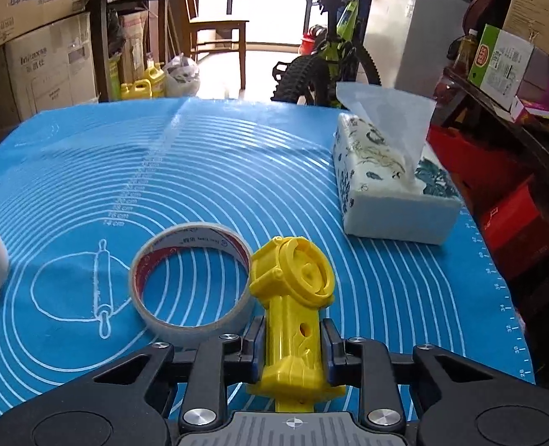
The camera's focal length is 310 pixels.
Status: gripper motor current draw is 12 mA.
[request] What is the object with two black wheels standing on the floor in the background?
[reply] A bicycle
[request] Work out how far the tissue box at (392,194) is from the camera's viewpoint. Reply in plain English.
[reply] Somewhere near 20.8 cm.
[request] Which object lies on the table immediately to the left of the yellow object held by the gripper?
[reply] A roll of tape
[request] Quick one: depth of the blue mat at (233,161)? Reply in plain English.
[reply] 31.1 cm or so.
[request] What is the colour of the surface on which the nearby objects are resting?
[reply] Blue, with pale curved lines
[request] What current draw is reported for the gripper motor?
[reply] The reported gripper motor current draw is 12 mA.
